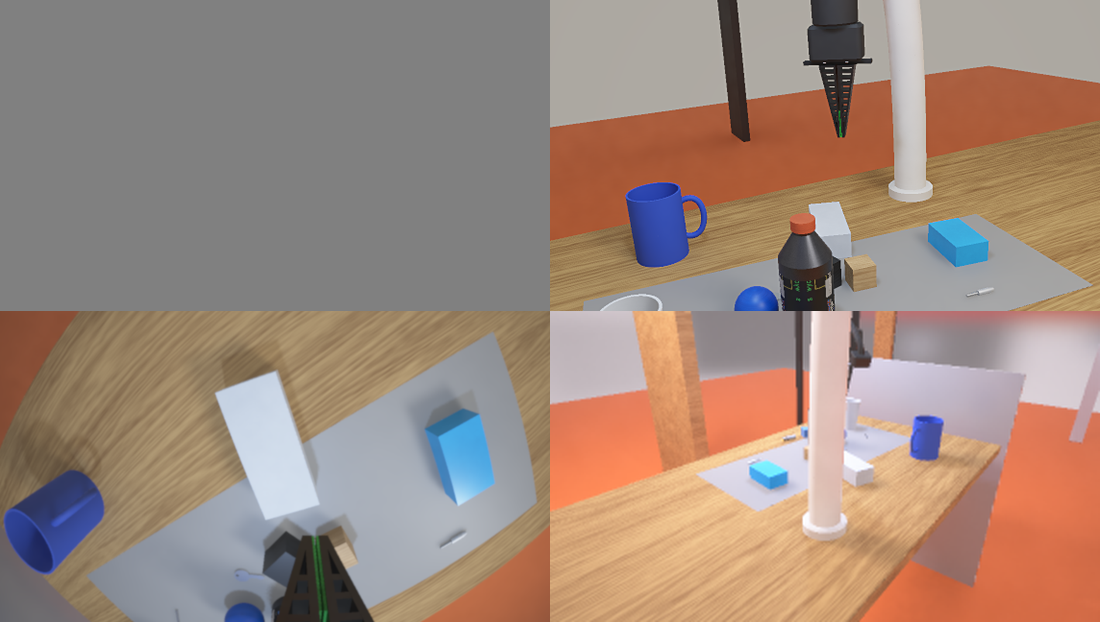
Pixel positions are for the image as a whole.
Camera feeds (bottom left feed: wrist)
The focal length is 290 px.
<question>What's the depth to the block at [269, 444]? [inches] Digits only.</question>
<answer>10.3</answer>
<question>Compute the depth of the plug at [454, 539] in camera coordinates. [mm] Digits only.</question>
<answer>335</answer>
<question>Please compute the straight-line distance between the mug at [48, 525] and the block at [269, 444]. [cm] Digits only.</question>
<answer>24.8</answer>
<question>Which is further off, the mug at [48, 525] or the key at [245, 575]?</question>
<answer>key</answer>
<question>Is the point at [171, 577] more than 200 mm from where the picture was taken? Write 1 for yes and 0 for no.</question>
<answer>1</answer>
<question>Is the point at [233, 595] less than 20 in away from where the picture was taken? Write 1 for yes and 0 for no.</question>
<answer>1</answer>
